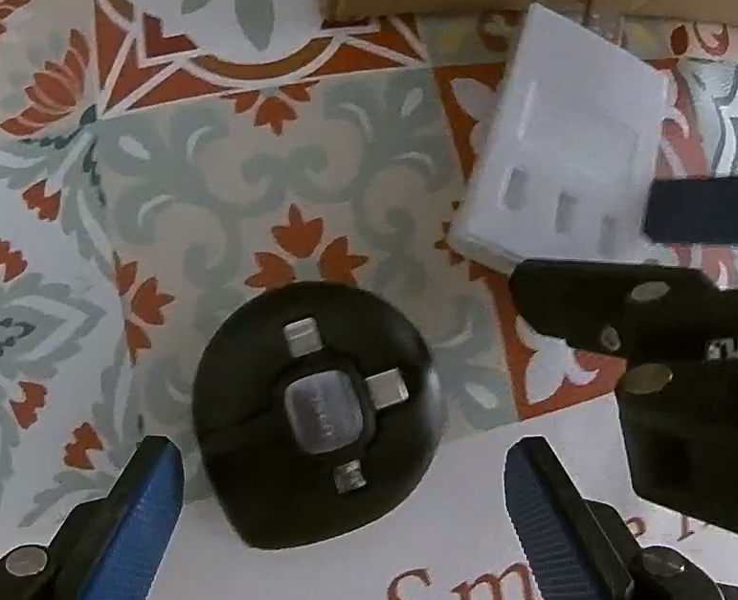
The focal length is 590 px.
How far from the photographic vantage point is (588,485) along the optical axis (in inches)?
5.99

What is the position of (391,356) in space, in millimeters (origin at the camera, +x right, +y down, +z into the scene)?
(5, 12, 120)

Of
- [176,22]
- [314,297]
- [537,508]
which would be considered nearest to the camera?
[537,508]

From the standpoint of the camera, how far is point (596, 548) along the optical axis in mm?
80

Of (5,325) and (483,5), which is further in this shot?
(483,5)

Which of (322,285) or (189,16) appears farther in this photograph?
(189,16)

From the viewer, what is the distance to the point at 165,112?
0.140 metres

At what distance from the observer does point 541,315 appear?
5.11 inches

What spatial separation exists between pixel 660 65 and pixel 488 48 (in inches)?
2.60

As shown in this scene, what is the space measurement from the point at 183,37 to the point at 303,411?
104 millimetres

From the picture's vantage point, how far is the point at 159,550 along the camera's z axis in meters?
0.101

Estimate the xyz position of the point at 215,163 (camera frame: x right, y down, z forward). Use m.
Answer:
(-0.038, -0.034, 0.141)

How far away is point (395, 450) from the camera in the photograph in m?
0.118

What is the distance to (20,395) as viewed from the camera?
4.97 inches

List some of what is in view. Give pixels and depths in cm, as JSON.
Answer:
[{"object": "black round adapter", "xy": [315, 418], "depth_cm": 11.3}]

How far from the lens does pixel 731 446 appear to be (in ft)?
0.213

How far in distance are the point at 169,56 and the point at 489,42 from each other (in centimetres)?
9.1
